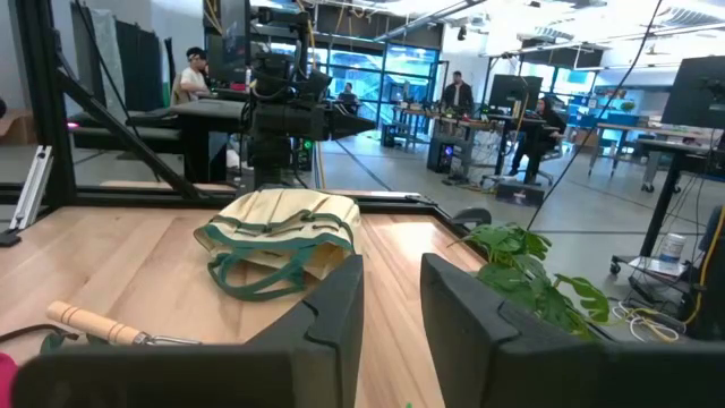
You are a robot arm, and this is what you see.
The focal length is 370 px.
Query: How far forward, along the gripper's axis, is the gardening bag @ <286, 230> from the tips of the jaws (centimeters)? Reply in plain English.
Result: About 30.6 centimeters.
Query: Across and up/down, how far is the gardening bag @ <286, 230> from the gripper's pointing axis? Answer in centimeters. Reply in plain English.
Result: Shift 9.8 centimeters to the left and 12.7 centimeters down.
